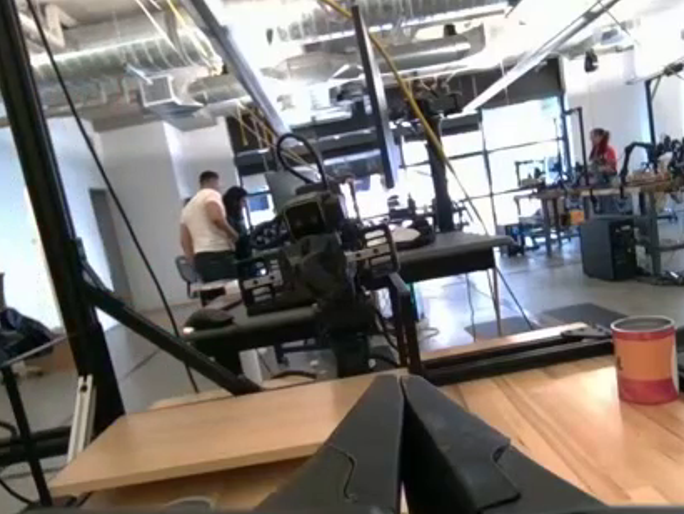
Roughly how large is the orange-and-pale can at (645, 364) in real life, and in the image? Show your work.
Physical size: about 10.1 cm
Opposite edges: (642, 315), (648, 404)
Size in pixels = sqrt((648 - 642)^2 + (404 - 315)^2) = 89 px
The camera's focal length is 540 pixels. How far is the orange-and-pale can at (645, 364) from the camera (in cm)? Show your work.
Distance = focal length * physical size / size in pixels = 540 * 10.1 / 89 = 61.3 cm
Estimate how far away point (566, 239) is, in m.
5.579
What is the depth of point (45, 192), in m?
0.715
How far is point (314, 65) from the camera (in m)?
5.121
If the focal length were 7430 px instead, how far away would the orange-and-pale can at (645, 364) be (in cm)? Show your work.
Distance = focal length * physical size / size in pixels = 7430 * 10.1 / 89 = 843.2 cm
